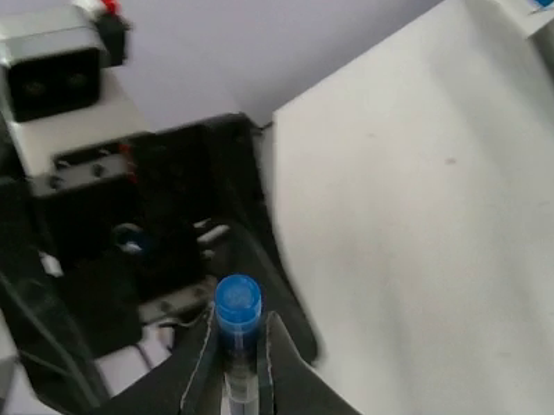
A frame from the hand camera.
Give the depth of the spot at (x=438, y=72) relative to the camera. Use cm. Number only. 59.8
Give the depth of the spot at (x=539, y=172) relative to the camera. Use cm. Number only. 44.3
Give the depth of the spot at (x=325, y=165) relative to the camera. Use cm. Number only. 63.2
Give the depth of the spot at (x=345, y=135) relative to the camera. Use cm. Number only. 64.2
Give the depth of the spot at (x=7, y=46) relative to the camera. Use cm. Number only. 21.4
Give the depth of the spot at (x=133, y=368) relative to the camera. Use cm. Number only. 64.3
